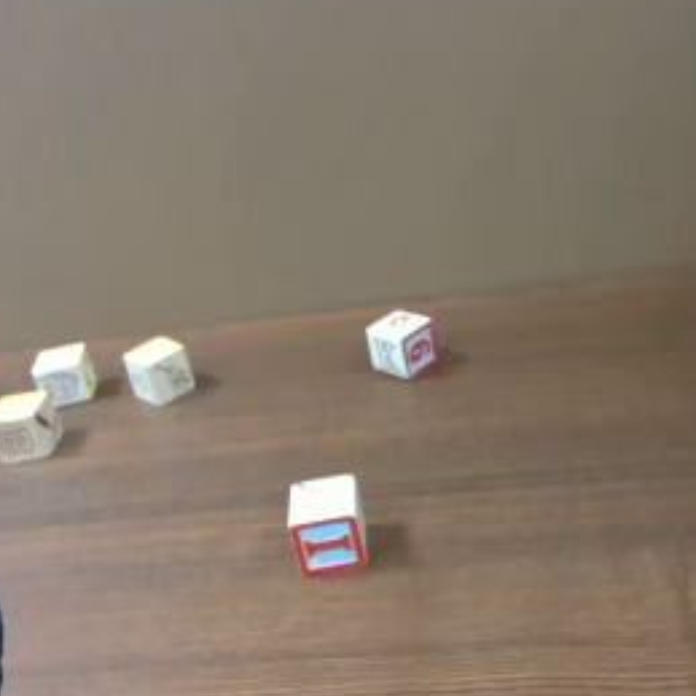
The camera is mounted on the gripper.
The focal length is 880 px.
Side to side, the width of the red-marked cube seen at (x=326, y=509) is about 32 millimeters.
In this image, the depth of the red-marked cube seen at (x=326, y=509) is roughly 382 millimeters.
